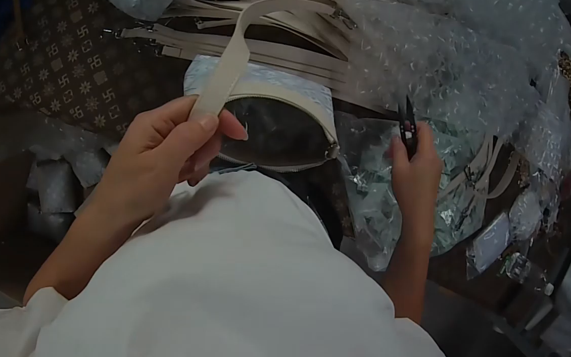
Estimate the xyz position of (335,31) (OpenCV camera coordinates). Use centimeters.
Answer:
(9.4, -24.4, 47.3)

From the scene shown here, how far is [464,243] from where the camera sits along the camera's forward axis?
0.653 meters

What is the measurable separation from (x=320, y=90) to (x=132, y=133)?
12.08 inches

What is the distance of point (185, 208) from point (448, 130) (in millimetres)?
461

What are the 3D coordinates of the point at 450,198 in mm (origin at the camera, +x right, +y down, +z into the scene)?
(322, 29, 537)

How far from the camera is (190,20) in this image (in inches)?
17.22

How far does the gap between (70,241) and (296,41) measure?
0.429 m

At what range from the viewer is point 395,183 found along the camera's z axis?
35.0 centimetres

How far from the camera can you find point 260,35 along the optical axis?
468mm

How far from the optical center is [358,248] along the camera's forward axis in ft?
1.825

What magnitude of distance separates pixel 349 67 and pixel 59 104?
49.2cm

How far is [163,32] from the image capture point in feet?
1.402

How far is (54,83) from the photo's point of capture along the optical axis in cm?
40.8

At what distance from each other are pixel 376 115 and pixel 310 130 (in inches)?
7.54

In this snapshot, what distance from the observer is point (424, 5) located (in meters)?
0.430

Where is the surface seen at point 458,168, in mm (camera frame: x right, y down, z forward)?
(330, -26, 520)

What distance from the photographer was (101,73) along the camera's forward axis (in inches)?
16.89

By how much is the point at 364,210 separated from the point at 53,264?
0.487m
